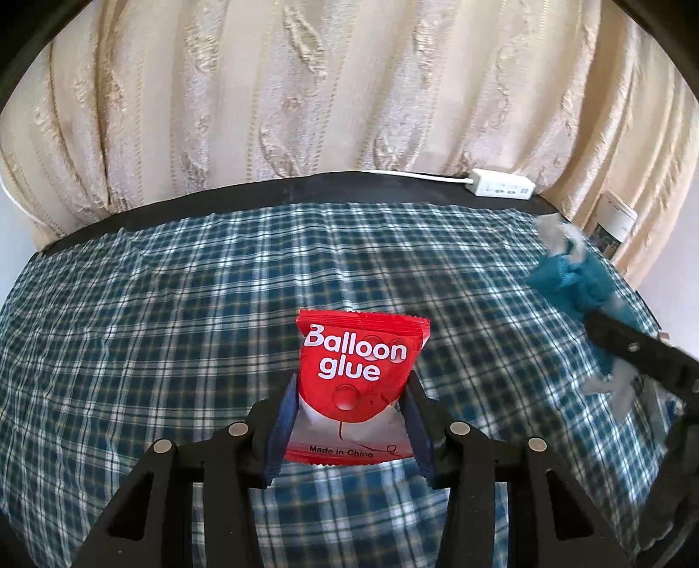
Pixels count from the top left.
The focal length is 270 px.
How far is the blue plaid-covered bench located at column 175, row 306 from where the picture was taken? Roughly 20.4 cm.
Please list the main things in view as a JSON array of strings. ["small packet", "gripper jaws", "tablecloth", "curtain", "white power strip", "white cable", "blue and white item", "second black gripper", "container with a white lid"]
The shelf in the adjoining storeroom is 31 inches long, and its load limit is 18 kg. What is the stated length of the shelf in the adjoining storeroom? The shelf in the adjoining storeroom is stated to be 31 inches long.
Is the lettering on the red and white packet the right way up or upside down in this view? The lettering on the packet is the right way up.
ok so the spot at column 215, row 324 and the spot at column 240, row 115, which one is further away from the camera in this shot It's the spot at column 240, row 115.
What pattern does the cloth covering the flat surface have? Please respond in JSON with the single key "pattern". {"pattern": "plaid"}
